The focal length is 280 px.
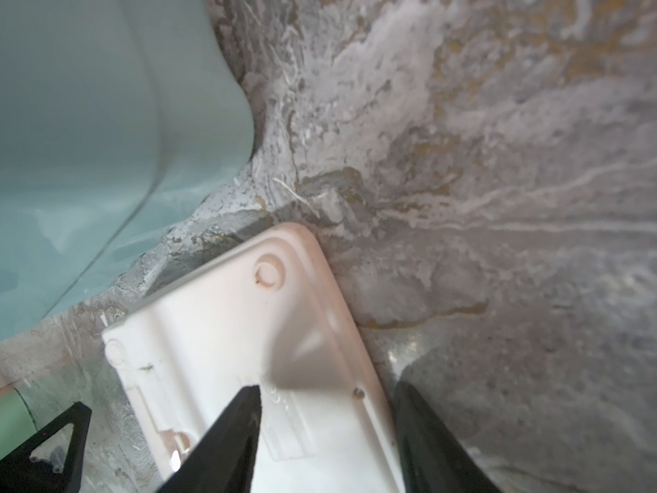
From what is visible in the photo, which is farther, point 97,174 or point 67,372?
point 67,372

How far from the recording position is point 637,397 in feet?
0.22

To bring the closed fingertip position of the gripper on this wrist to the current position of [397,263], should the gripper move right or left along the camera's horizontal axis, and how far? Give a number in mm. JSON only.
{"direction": "right", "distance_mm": 21}

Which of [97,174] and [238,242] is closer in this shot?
[97,174]

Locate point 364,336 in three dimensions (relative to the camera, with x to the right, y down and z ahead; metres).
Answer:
(0.013, 0.030, 0.100)

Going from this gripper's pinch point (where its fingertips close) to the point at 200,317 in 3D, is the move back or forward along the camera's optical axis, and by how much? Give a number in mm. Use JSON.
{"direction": "forward", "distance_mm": 24}

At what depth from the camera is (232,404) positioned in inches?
3.23

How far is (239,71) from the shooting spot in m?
0.10

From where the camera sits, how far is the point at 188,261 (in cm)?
14.1

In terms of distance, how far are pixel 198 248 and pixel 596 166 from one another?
0.14m

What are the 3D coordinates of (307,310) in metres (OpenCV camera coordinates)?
(-0.008, 0.021, 0.097)

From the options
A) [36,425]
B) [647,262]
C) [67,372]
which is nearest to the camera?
[647,262]

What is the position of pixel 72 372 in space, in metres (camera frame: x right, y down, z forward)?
(-0.265, 0.121, 0.286)

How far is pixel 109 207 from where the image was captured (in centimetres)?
7.2

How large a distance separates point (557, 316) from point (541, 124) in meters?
0.04

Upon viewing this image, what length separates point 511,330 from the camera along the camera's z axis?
0.251 feet

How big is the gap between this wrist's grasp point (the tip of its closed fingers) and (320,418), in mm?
13

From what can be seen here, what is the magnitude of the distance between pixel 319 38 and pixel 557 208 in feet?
0.26

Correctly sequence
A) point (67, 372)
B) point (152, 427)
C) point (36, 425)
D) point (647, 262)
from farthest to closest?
point (36, 425) > point (67, 372) > point (152, 427) > point (647, 262)

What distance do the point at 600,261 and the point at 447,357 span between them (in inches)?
1.79

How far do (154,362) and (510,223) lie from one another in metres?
0.16

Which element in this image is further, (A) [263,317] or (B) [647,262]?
(A) [263,317]

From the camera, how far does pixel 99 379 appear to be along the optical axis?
251mm

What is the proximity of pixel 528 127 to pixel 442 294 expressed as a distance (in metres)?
0.05

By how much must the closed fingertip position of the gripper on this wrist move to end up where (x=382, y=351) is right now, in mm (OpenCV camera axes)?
(18, -15, 2)

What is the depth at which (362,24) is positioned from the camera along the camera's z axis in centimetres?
7.5

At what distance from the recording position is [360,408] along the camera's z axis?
0.314 feet
